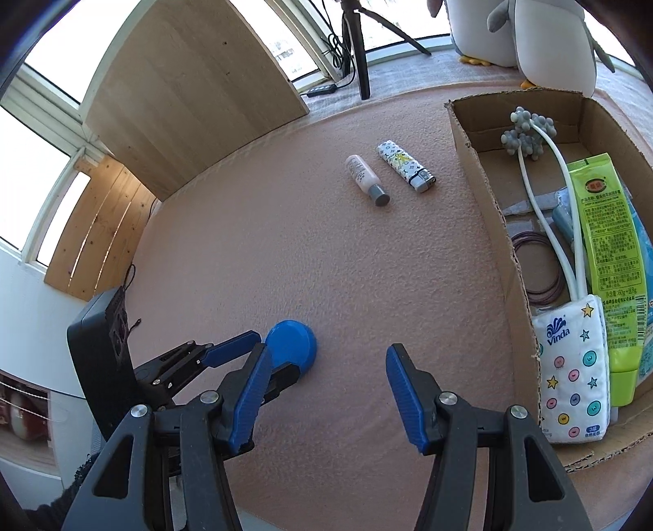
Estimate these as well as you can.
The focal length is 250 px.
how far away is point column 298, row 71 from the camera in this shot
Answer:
40.9 centimetres.
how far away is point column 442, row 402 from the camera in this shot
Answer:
7.2 centimetres.
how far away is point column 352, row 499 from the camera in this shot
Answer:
14.2 centimetres.
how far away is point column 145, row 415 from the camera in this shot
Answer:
6.0 centimetres.
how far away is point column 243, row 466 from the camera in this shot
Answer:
19.6 centimetres.
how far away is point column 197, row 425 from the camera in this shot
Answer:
6.1 centimetres.
